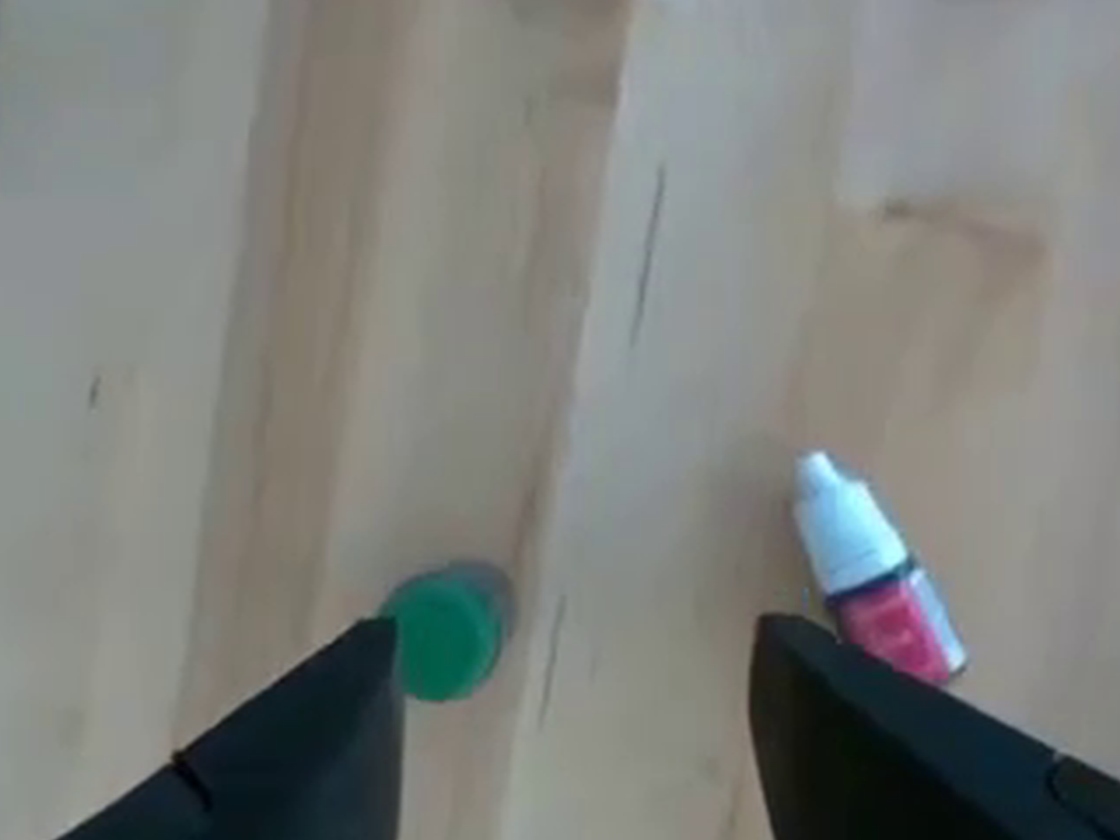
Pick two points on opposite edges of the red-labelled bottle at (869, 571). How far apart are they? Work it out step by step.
Real span ~ 1.7 cm
Edges: (825, 594), (909, 552)
Span in the image = sqrt((909 - 825)**2 + (594 - 552)**2) = 94 px
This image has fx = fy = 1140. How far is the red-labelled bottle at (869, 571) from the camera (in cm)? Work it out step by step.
Depth = focal length * real span / span in the image = 1140 * 1.7 / 94 = 20.6 cm
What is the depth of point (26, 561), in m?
0.23
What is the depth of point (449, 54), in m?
0.23
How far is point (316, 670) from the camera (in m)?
0.09
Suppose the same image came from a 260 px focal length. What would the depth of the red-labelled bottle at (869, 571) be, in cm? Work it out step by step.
Depth = focal length * real span / span in the image = 260 * 1.7 / 94 = 4.7 cm
